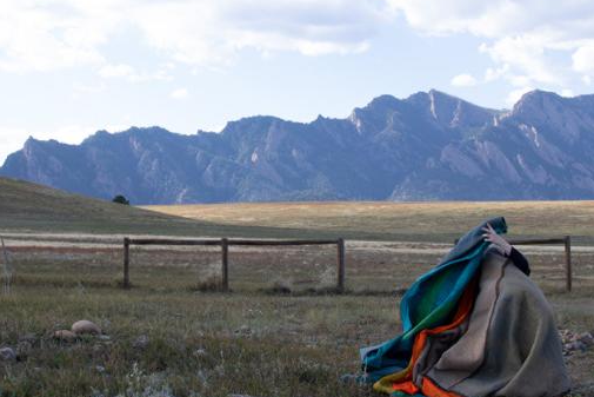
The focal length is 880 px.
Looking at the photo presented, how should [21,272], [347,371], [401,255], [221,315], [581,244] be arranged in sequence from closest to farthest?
[347,371] < [221,315] < [21,272] < [401,255] < [581,244]

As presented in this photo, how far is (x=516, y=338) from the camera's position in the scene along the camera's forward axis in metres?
7.78

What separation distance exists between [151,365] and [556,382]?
392 cm

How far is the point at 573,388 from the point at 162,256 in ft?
94.6

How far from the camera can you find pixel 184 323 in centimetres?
1303

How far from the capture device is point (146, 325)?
12.0 m

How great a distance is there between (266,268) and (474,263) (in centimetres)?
2411

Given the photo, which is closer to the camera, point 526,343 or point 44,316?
point 526,343

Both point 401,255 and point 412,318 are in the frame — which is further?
point 401,255

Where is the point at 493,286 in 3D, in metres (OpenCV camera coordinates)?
(1.75, 0.79, 7.95)

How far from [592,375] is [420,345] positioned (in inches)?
109

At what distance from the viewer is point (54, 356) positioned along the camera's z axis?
8.93 metres

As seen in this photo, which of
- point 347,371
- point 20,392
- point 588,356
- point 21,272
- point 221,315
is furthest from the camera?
point 21,272

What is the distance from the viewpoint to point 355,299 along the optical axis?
19.0m

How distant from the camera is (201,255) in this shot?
38.8 metres

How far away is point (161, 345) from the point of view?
380 inches

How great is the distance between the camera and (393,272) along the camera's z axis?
30229 millimetres

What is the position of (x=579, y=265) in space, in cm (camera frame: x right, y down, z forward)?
(1114, 265, 3535)

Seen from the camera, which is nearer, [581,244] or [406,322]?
[406,322]

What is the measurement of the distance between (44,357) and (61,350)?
1.04 ft

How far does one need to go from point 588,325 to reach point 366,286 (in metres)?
9.50

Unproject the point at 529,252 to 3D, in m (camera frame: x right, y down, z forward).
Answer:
(11.88, 2.76, 45.63)

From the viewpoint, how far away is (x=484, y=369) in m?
7.82
